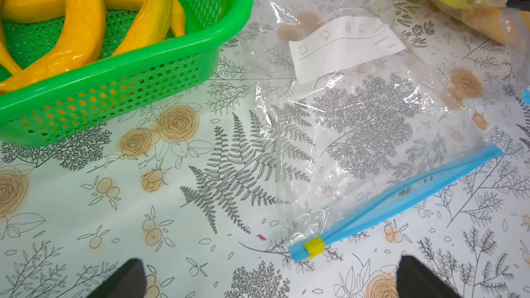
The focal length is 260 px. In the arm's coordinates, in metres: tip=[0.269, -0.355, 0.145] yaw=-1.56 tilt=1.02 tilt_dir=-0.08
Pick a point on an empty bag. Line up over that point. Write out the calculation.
Empty bag: at (354, 132)
Going straight down, the gripper lands at: (241, 279)
Error right in the picture ~ 0.115 m
Error up in the picture ~ 0.131 m
Picture right, in the arm's axes = (cos(yaw), sin(yaw)) = (cos(-1.56), sin(-1.56)) = (0.011, -1.000)
Picture up, in the arm's axes = (-sin(yaw), cos(yaw)) = (1.000, 0.011)
Move = error right * picture right + error up * picture up = 0.115 * (0.011, -1.000) + 0.131 * (1.000, 0.011) = (0.132, -0.114) m
Target = tip + move = (0.269, -0.355) + (0.132, -0.114) = (0.401, -0.469) m
Distance to move = sqrt(0.132**2 + (-0.114)**2) = 0.174 m
Already lined up (within 0.02 m)? 0.174 >= 0.02, so no
